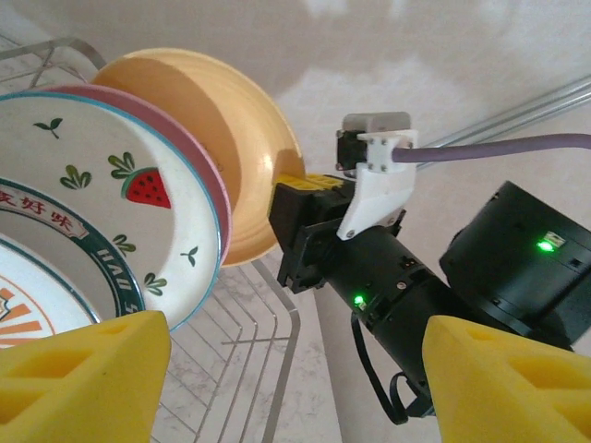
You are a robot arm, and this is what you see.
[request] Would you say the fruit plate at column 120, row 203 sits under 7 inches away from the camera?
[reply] No
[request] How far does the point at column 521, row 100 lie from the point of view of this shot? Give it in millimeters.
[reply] 649 millimeters
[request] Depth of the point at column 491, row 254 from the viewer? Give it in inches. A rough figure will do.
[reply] 7 inches
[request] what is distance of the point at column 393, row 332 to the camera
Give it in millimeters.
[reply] 209 millimeters
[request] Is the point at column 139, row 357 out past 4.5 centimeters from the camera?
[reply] Yes
